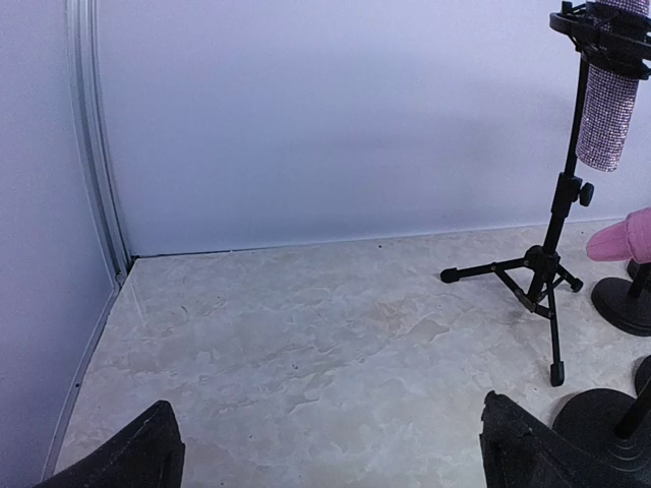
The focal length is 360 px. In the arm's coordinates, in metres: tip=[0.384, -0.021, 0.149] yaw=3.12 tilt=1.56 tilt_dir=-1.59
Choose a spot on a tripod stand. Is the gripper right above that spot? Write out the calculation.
Tripod stand: at (544, 269)
Going straight down, the gripper lands: below the image
Gap right in the image ≈ 0.217 m
Gap up in the image ≈ 0.206 m
Image right, in the arm's axes = (cos(yaw), sin(yaw)) = (cos(3.12), sin(3.12)) = (-1.000, 0.022)
Image up, in the arm's axes = (-sin(yaw), cos(yaw)) = (-0.022, -1.000)
Move = gap right × image right + gap up × image up = 0.217 × (-1.000, 0.022) + 0.206 × (-0.022, -1.000) = (-0.222, -0.201) m
Target = tip + move = (0.384, -0.021) + (-0.222, -0.201) = (0.162, -0.222) m
Distance to move = √((-0.222)² + (-0.201)²) = 0.299 m
Lined up (within 0.02 m)? 0.299 ≥ 0.02, so no
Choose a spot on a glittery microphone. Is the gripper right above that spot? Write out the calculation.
Glittery microphone: at (610, 103)
Going straight down, the gripper lands: below the image
Gap right in the image ≈ 0.188 m
Gap up in the image ≈ 0.133 m
Image right, in the arm's axes = (cos(yaw), sin(yaw)) = (cos(3.12), sin(3.12)) = (-1.000, 0.022)
Image up, in the arm's axes = (-sin(yaw), cos(yaw)) = (-0.022, -1.000)
Move = gap right × image right + gap up × image up = 0.188 × (-1.000, 0.022) + 0.133 × (-0.022, -1.000) = (-0.191, -0.129) m
Target = tip + move = (0.384, -0.021) + (-0.191, -0.129) = (0.193, -0.150) m
Distance to move = √((-0.191)² + (-0.129)²) = 0.230 m
Lined up (within 0.02 m)? 0.230 ≥ 0.02, so no
